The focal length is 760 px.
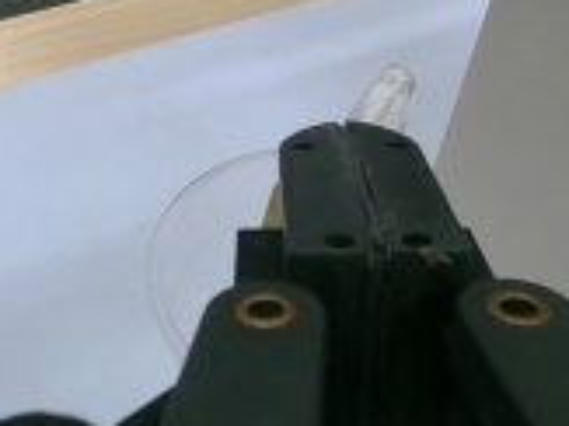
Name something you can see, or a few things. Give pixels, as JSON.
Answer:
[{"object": "clear cup", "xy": [190, 239]}, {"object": "small clear packet", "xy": [392, 85]}]

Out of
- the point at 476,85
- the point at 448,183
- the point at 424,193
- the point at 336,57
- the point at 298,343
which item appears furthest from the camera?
the point at 336,57

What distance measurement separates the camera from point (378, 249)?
0.280 feet

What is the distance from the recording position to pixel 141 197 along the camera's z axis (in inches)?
11.57

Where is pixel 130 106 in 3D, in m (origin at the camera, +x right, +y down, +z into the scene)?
(-0.067, -0.046, 0.326)

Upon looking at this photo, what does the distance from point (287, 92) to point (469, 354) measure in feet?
0.92

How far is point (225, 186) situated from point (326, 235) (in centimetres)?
21.4

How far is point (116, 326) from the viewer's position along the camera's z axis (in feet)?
0.84

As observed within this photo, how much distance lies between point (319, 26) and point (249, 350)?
32.9 cm

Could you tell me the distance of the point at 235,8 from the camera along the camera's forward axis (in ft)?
1.31

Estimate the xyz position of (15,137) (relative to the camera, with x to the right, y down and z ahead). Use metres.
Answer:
(-0.109, -0.031, 0.307)

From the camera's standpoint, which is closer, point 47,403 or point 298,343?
point 298,343

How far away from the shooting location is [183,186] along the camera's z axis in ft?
0.98

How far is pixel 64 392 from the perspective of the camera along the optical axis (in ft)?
0.79

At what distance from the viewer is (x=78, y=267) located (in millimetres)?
269

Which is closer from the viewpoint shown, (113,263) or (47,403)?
(47,403)

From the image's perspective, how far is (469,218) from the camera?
255 millimetres
